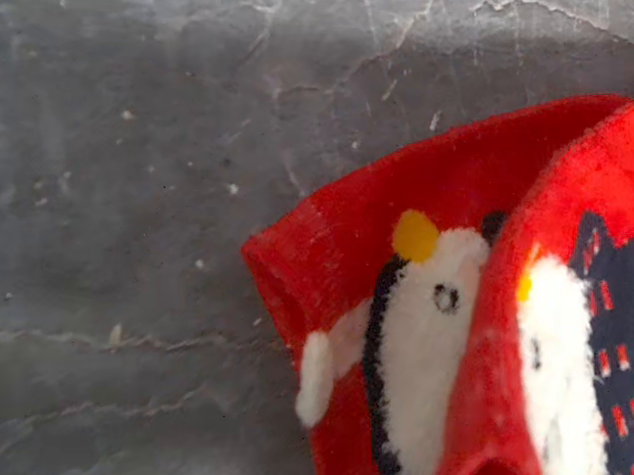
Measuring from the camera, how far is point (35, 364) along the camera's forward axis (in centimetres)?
12.6

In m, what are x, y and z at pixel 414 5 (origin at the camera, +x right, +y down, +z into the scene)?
(0.023, -0.050, 0.148)

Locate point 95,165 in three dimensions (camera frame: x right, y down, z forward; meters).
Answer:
(-0.037, -0.013, 0.128)

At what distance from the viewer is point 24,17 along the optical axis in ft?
0.41

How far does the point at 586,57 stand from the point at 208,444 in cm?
12.7

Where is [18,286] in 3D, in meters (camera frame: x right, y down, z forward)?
(-0.047, 0.007, 0.125)

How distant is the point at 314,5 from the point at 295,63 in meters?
0.01

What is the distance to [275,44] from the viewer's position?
13.8 cm

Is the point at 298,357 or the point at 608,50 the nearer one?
the point at 298,357

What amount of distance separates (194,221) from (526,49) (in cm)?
9.0

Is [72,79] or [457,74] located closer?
[72,79]

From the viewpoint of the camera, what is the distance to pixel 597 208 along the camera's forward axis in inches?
4.99

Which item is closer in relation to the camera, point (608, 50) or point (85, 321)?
point (85, 321)

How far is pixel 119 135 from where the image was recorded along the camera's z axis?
0.423 ft

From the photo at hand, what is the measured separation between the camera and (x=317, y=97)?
141mm

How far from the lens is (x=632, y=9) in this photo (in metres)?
0.17

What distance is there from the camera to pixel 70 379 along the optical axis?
0.420ft

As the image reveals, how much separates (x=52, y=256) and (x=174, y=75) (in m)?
0.04

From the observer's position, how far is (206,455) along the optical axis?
0.447 feet

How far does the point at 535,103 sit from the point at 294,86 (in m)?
0.06

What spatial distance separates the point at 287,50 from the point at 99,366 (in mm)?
65
